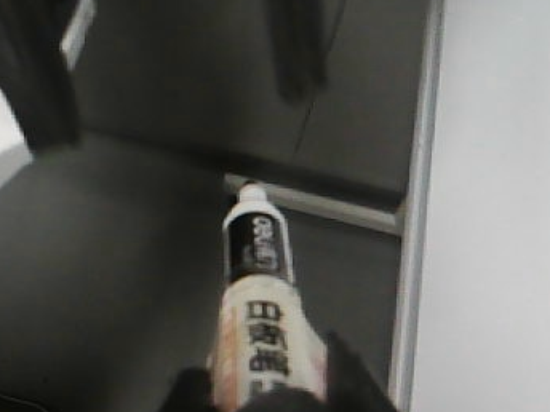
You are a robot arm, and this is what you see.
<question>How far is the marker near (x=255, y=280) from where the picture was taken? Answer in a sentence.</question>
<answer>Its depth is about 5.8 inches.</answer>
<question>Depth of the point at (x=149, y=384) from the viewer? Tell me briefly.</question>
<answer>Close to 44.7 inches.</answer>
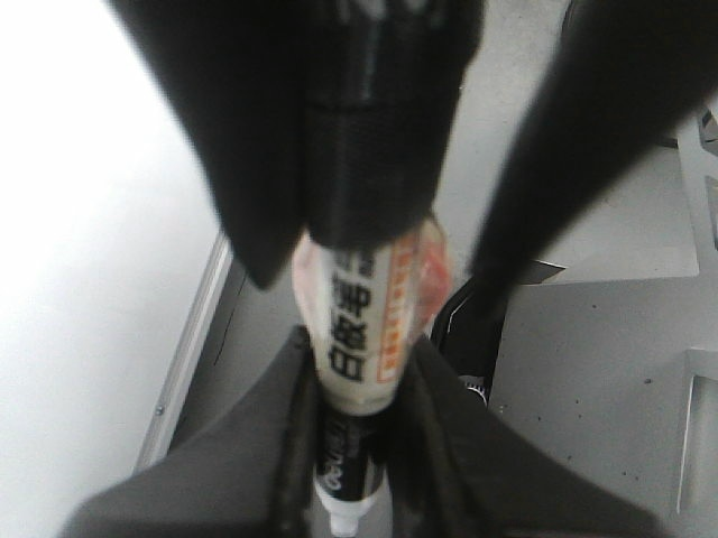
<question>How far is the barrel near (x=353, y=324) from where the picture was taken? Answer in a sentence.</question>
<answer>Its depth is about 3.4 inches.</answer>
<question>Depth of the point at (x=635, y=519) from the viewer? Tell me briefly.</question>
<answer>Close to 2.4 inches.</answer>
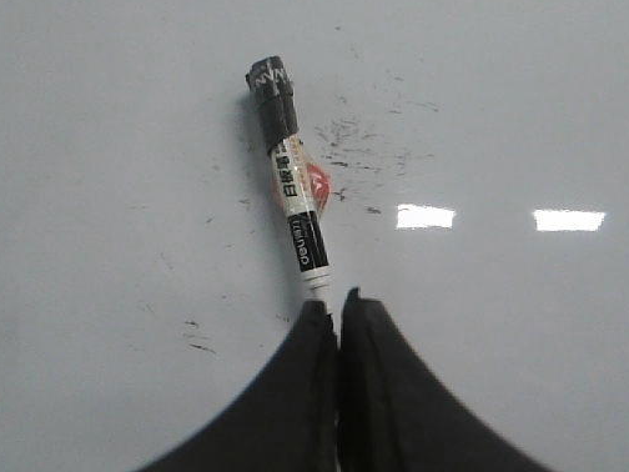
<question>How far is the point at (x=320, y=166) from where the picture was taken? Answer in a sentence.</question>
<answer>Its depth is about 12.8 inches.</answer>
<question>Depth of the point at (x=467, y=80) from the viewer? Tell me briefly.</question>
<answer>Close to 12.7 inches.</answer>
